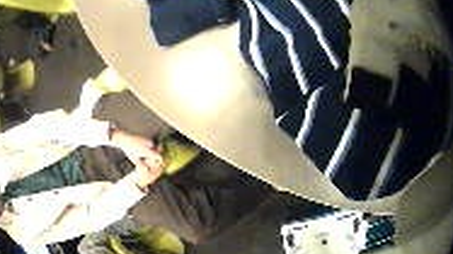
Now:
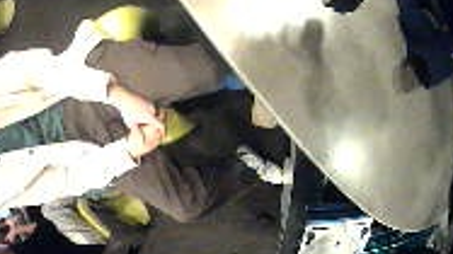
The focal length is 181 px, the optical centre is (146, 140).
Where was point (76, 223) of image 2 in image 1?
out of view
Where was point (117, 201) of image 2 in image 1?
[149, 236]
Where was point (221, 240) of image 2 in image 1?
out of view
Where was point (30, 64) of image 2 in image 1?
[49, 121]
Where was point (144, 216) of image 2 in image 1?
[178, 248]
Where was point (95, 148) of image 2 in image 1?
[111, 185]
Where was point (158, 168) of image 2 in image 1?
[165, 194]
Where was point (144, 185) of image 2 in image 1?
[156, 211]
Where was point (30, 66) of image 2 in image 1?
[49, 123]
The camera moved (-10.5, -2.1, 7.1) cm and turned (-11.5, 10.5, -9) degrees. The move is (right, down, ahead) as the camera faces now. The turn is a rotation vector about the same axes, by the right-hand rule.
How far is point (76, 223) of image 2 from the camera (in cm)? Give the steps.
In image 1: out of view, so can't triangulate
Estimated depth ≈ 103.9 cm
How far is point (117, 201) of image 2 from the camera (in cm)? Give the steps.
In image 1: (149, 236)
Lens distortion: too large to triangulate
Estimated depth ≈ 137.1 cm
